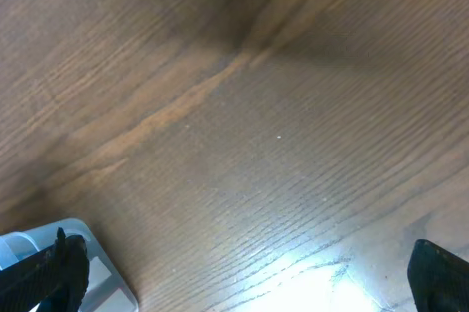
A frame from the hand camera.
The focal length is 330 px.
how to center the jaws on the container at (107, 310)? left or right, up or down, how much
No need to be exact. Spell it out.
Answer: Left one hundred seventeen millimetres / down one hundred sixty-three millimetres.
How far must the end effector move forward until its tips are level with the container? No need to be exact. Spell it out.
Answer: One hundred twelve millimetres.
